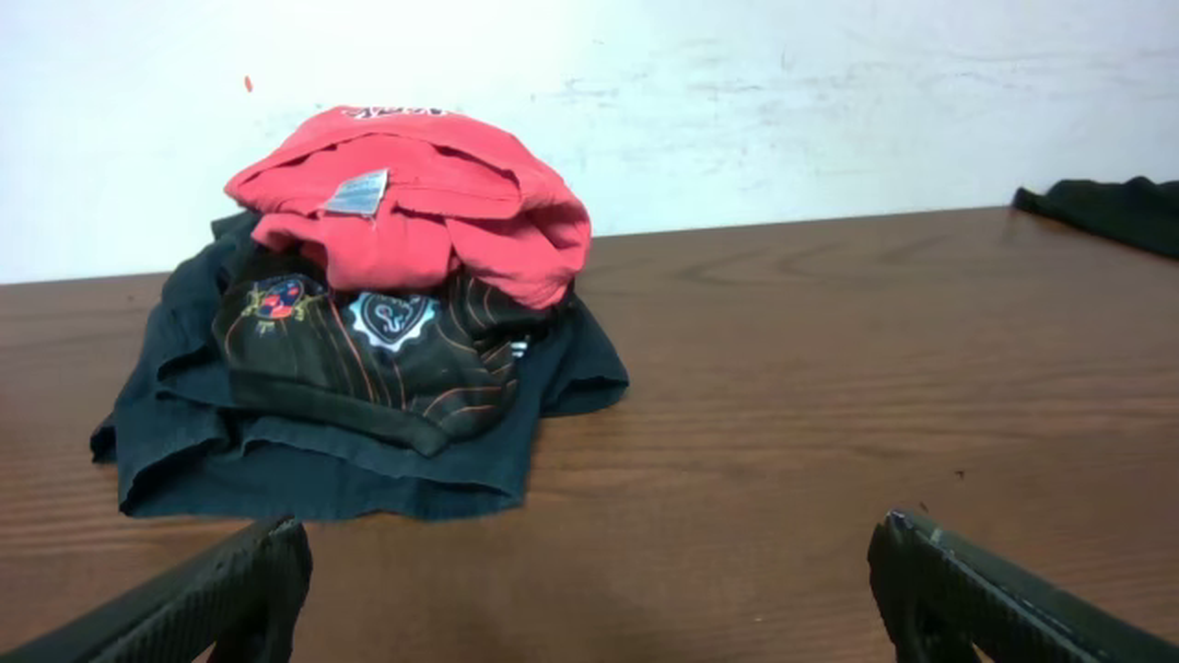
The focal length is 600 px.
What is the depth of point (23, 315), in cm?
51.5
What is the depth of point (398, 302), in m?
0.33
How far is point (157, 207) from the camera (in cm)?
54.9
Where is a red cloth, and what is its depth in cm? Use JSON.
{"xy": [481, 209], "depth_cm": 33.7}
